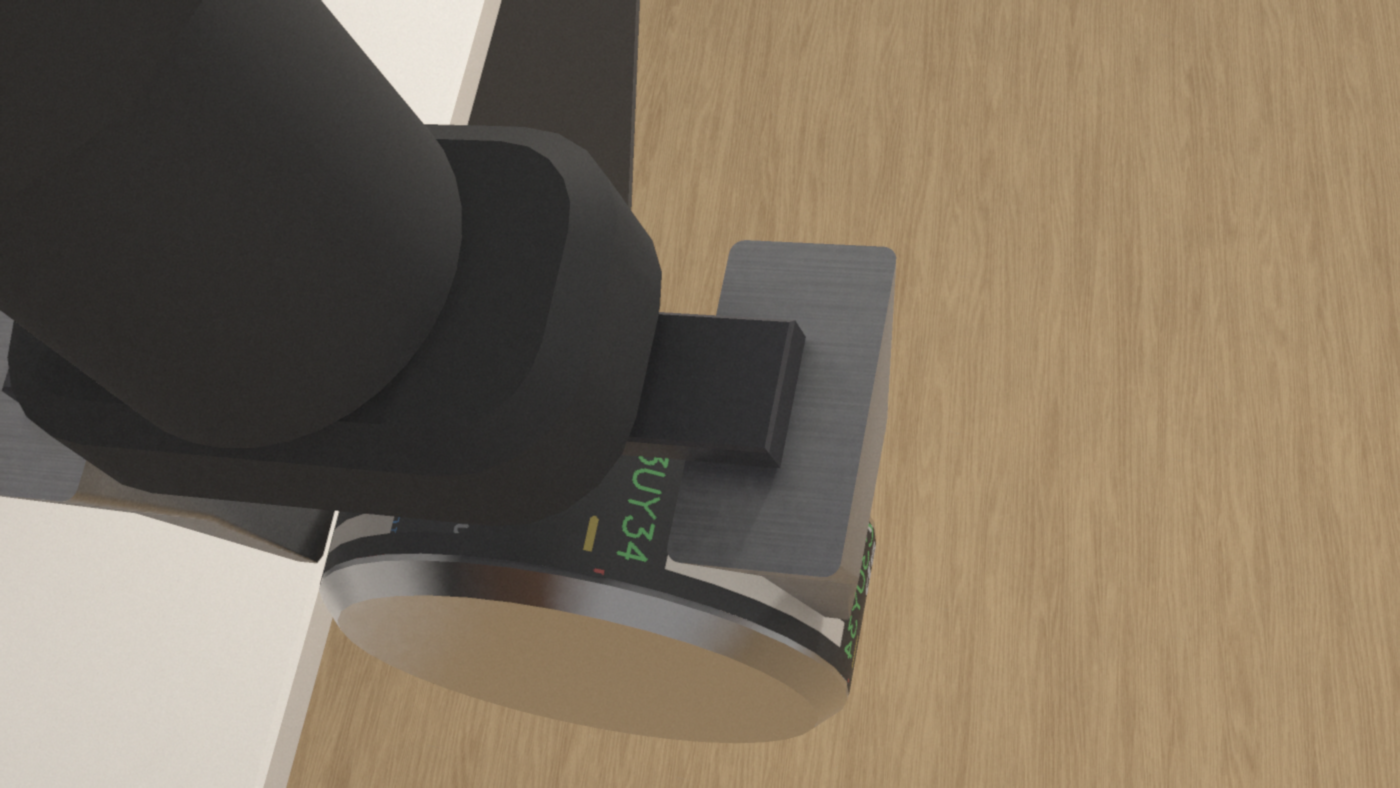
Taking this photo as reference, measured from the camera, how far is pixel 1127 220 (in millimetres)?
1865

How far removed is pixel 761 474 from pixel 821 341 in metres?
0.018

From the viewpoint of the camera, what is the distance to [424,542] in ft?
1.121

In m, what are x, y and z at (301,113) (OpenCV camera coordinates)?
(-0.040, -0.028, 0.236)

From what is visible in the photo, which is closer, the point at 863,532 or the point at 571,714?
the point at 863,532

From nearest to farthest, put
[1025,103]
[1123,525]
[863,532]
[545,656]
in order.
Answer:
[863,532] → [545,656] → [1123,525] → [1025,103]

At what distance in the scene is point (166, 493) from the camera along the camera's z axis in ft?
0.980

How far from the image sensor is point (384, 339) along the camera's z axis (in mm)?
261

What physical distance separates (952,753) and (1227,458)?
0.338 metres

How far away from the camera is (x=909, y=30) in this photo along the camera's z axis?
2007 mm

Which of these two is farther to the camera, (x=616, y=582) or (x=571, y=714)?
(x=571, y=714)

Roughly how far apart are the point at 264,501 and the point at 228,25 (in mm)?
86

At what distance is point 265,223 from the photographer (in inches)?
9.30

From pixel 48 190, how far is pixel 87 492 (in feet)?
0.360

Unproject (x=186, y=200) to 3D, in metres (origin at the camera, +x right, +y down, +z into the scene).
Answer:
(-0.049, -0.019, 0.226)

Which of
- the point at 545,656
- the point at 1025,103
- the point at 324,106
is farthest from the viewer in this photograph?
the point at 1025,103

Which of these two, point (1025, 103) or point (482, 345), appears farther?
point (1025, 103)

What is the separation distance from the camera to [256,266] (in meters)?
0.239

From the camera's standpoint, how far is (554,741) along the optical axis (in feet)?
4.974

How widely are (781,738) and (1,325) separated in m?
0.141

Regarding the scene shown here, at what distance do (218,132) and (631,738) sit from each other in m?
1.319

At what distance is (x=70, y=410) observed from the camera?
0.284m

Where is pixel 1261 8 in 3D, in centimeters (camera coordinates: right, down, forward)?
(48.8, -33.5, 205.1)
